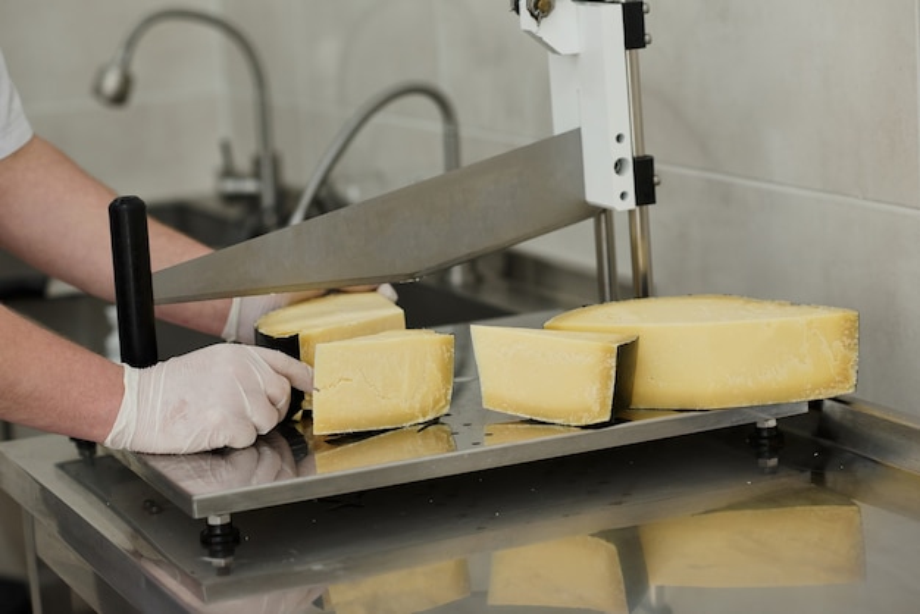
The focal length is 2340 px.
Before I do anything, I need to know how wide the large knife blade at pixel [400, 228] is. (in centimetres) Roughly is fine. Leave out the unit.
7
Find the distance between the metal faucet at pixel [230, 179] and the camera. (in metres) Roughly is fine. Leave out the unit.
3.12
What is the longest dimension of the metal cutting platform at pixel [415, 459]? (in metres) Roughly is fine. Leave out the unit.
0.47
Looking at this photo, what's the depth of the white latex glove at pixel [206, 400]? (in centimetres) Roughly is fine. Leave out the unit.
167
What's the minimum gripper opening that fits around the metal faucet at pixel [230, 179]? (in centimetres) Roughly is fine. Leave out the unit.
20
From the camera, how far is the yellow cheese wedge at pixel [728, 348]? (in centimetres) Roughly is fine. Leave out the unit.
168
